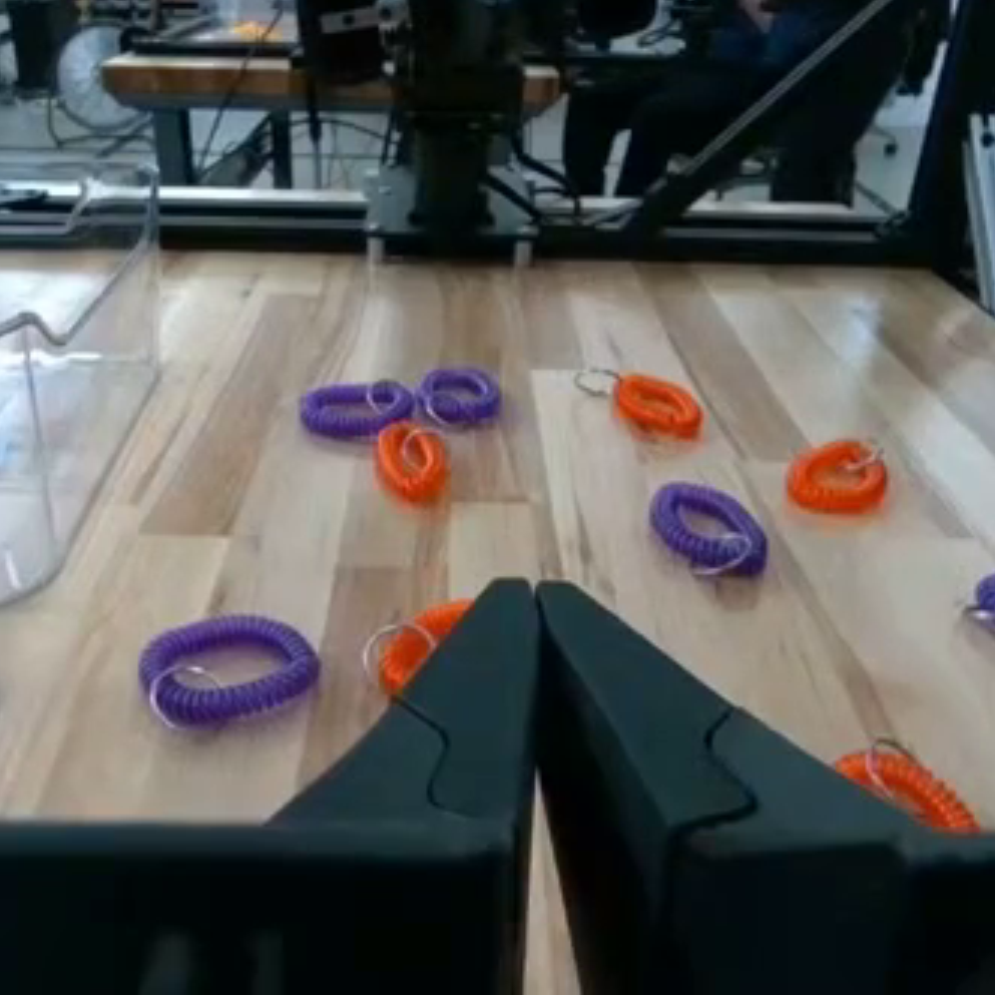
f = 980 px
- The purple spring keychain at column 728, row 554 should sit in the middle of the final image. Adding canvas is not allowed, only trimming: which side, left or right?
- Left
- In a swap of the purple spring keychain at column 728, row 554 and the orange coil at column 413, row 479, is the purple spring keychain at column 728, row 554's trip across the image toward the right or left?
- Left
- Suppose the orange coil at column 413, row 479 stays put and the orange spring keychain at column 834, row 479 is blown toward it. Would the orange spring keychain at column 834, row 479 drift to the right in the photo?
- No
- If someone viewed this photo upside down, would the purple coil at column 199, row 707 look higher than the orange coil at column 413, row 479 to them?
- Yes
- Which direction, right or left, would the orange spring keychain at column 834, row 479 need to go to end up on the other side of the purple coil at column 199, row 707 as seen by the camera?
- Left
